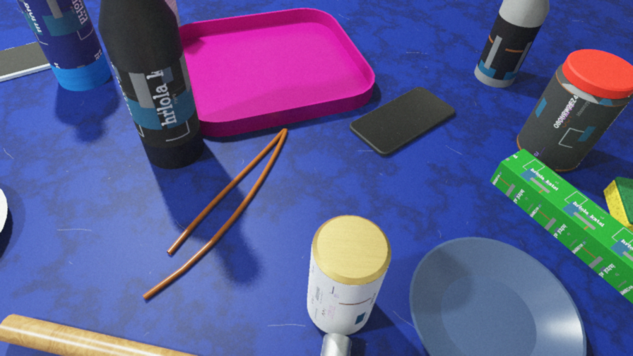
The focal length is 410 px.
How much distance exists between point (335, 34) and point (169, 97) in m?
0.400

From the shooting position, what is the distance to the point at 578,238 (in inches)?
18.71

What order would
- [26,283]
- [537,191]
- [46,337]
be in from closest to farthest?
[46,337], [26,283], [537,191]

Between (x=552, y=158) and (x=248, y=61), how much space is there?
0.482 metres

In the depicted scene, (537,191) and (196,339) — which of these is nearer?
(196,339)

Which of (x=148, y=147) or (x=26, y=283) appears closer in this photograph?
(x=26, y=283)

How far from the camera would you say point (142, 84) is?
435mm

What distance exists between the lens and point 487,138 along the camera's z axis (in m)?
0.609

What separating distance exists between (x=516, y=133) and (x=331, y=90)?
11.30 inches

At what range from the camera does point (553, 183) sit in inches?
19.92

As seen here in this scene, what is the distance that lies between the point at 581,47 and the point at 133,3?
787mm

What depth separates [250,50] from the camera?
71.6 cm

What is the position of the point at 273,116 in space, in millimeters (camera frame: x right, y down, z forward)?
(-62, -88, 586)

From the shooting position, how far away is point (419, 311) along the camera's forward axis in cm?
41.4

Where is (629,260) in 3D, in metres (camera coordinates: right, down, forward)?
(0.334, 0.088, 0.441)

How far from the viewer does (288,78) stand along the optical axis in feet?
2.206

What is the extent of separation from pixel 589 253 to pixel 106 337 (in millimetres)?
516

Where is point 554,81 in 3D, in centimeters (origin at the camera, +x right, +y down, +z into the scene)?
(29.4, -11.9, 51.2)

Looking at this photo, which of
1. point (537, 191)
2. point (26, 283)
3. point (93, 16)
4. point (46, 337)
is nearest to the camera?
point (46, 337)

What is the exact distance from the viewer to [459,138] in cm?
60.7

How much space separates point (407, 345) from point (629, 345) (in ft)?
0.753

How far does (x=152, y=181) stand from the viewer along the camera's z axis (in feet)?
1.724

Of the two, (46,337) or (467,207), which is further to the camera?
(467,207)
